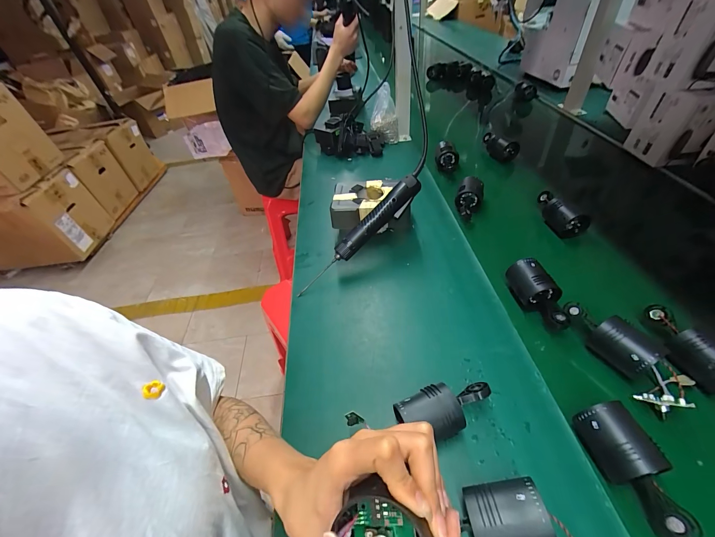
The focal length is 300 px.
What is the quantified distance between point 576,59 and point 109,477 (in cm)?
154.8

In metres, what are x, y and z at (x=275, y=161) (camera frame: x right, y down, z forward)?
(-0.331, -0.431, 1.234)

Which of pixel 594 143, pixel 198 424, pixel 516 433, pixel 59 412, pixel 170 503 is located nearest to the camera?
pixel 59 412

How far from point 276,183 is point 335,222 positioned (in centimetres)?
73.1

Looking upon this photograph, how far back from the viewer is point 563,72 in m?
1.189

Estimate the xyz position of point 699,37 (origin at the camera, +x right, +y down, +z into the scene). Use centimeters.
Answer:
(69.0, -46.7, 61.5)

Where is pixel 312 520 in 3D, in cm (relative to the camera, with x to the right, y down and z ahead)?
(-2.9, 15.9, 19.2)

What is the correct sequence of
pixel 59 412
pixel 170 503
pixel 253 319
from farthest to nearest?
pixel 253 319, pixel 170 503, pixel 59 412

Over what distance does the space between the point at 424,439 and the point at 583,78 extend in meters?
1.290

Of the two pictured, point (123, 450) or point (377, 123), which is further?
point (377, 123)

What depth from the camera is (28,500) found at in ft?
0.505

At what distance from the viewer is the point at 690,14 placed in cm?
62.6

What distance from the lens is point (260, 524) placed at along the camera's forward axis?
33.2 centimetres

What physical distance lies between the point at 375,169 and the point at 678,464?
2.705 feet

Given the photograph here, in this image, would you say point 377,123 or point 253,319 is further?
point 253,319

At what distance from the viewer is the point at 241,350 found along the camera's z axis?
1.411 meters

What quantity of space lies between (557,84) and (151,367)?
1619 millimetres

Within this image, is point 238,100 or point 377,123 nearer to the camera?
point 377,123

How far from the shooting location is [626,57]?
77.6 cm

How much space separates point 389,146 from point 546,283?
0.681 m

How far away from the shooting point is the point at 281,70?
1.026 metres

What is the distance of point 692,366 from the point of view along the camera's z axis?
1.258 feet

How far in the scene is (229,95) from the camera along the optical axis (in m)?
1.130
